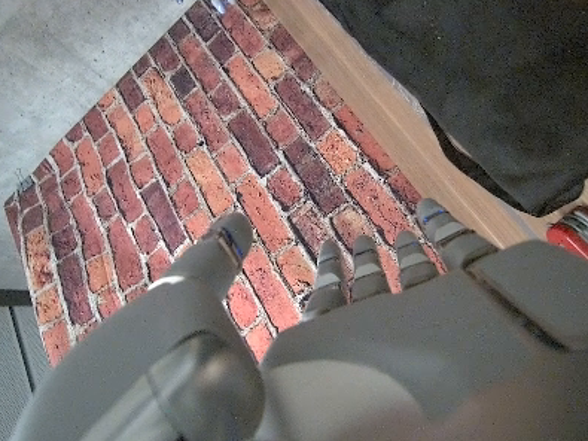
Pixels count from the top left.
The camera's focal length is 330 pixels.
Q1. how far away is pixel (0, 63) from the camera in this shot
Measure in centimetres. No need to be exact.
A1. 93 cm

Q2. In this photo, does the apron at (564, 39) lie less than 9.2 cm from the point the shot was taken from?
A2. no

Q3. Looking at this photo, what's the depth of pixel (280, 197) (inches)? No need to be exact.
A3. 29 in

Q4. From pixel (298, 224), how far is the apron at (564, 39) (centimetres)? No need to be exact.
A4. 56 cm

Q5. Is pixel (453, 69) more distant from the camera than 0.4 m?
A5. no

